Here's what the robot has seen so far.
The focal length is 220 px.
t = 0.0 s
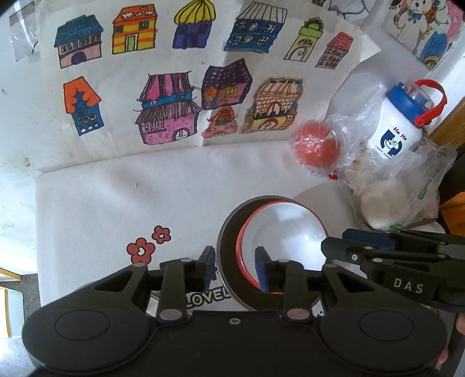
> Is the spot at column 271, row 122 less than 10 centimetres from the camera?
No.
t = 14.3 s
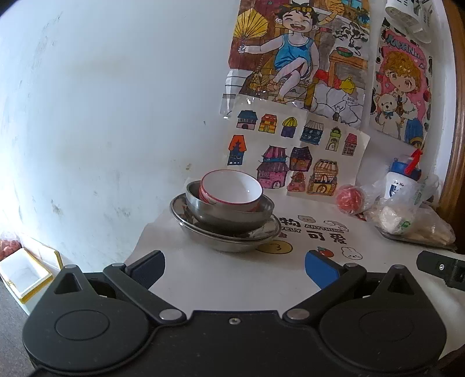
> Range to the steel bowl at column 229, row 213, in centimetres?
26.6 centimetres.
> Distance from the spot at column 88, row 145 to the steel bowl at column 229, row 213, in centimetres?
55.3 centimetres.
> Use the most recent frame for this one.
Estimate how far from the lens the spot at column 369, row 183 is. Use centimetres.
53.8 centimetres.
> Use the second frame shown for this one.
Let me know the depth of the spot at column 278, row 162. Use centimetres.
53.4 centimetres.
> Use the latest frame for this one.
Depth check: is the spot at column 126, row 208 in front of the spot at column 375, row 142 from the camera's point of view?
No.
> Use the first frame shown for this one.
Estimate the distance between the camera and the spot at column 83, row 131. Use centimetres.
20.4 centimetres.
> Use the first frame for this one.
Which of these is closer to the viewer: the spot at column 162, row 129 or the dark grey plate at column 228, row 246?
The dark grey plate at column 228, row 246.
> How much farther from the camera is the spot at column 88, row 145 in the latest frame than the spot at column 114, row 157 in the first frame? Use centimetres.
28.4 centimetres.
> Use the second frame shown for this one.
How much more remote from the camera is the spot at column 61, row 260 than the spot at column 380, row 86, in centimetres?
27.3 centimetres.
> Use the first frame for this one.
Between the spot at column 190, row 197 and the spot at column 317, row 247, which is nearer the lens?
The spot at column 317, row 247.
